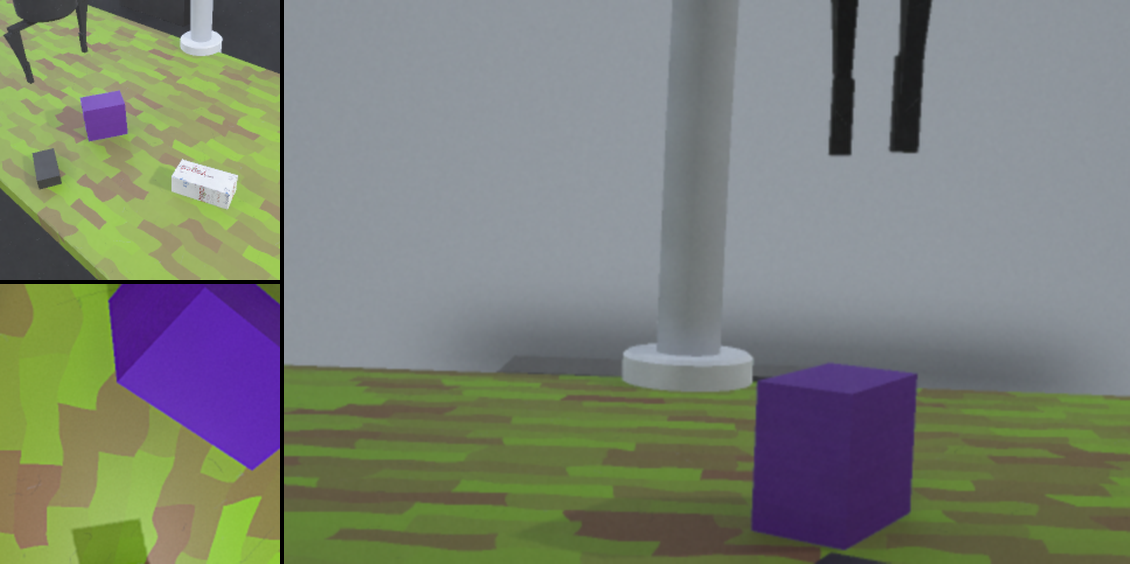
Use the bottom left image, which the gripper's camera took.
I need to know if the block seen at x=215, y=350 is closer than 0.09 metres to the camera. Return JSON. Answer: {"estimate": false}
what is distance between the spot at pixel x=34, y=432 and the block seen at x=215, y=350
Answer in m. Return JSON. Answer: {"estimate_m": 0.119}
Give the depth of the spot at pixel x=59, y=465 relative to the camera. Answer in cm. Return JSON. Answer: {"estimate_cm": 29.5}
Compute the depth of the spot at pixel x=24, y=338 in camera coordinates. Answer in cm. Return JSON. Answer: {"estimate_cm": 25.0}
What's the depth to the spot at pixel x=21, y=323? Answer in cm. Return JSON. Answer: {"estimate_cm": 24.6}
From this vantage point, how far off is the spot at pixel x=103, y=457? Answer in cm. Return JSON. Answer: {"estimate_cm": 29.4}
